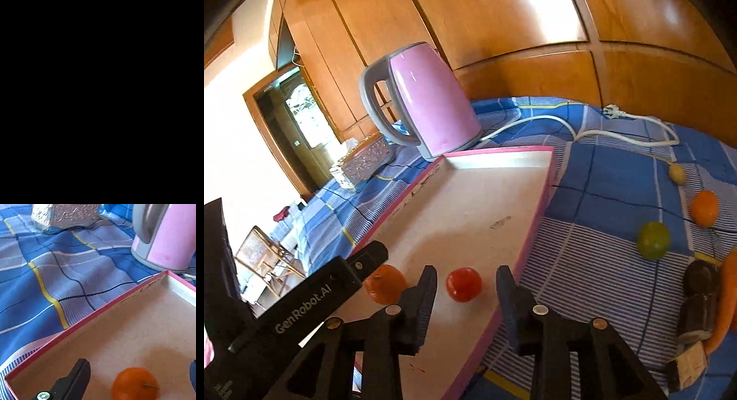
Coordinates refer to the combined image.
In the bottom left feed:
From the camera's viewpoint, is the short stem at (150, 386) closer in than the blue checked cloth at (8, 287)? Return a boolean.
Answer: True
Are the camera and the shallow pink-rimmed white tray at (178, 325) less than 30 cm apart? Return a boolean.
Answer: True
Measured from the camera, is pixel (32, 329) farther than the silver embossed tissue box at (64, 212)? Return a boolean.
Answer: False
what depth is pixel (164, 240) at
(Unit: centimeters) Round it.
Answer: 31 cm.
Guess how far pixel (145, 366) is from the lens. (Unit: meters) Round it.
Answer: 0.17 m.
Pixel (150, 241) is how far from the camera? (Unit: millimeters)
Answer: 325 mm.
